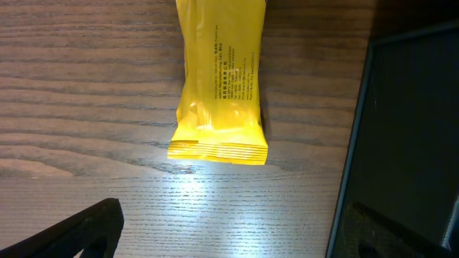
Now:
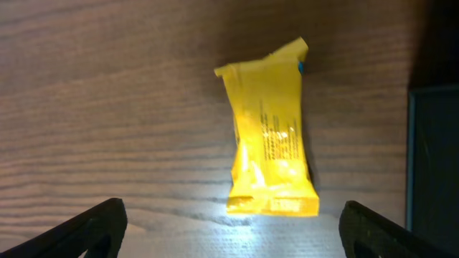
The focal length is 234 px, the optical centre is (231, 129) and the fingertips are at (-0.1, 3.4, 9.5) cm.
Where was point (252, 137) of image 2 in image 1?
[203, 69]
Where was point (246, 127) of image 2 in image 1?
[196, 57]
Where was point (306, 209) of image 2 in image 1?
[253, 158]
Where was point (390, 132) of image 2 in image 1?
[345, 86]
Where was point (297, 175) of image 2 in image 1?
[248, 119]
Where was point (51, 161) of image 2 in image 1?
out of view
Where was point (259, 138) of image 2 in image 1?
[210, 71]
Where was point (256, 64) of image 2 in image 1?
out of view
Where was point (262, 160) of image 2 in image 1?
[212, 99]
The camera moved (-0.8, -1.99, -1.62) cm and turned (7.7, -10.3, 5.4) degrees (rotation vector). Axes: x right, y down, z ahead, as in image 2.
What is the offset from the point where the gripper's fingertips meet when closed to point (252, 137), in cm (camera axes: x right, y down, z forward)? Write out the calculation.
Same point in image 1: (203, 69)
Lens distortion: small
Without the rotation = (203, 69) rotated by (-7.7, 10.3, -5.4) degrees = (241, 103)
Parallax in y = 103 - 137 = -34 px
Pixels from centre = 103 - 129 = -26 px
Depth = (focal length · move down - pixels from centre · move ahead) / parallax = (234 · (-1.99) - (-26) · (-1.62)) / (-34) = (-465.66 - 42.12) / (-34) = -507.78 / (-34) = 14.9 cm
Right of the camera = (x - centre x) · depth / focal length = (252 - 231) · 14.9 / 234 = 1.3 cm
Down from the camera = (y - centre y) · depth / focal length = (137 - 129) · 14.9 / 234 = 0.5 cm
From the fingertips = (right, down, depth) - fingertips = (1.3, 0.5, 14.9) - (-0.1, 3.4, 9.5) = (1.4, -2.9, 5.4) cm
Would closing now pinch that exact spot? no
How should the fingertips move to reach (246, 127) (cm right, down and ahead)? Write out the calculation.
Same point in image 1: (196, 57)
Lens distortion: small
Without the rotation = (196, 57) rotated by (-7.7, 10.3, -5.4) degrees = (234, 92)
Parallax in y = 92 - 127 = -35 px
Pixels from centre = 92 - 129 = -37 px
Depth = (focal length · move down - pixels from centre · move ahead) / parallax = (234 · (-1.99) - (-37) · (-1.62)) / (-35) = (-465.66 - 59.94) / (-35) = -525.6 / (-35) = 15.0 cm
Right of the camera = (x - centre x) · depth / focal length = (246 - 231) · 15.0 / 234 = 1.0 cm
Down from the camera = (y - centre y) · depth / focal length = (127 - 129) · 15.0 / 234 = -0.1 cm
From the fingertips = (right, down, depth) - fingertips = (1.0, -0.1, 15.0) - (-0.1, 3.4, 9.5) = (1.1, -3.5, 5.5) cm
Would closing now pinch that exact spot? no
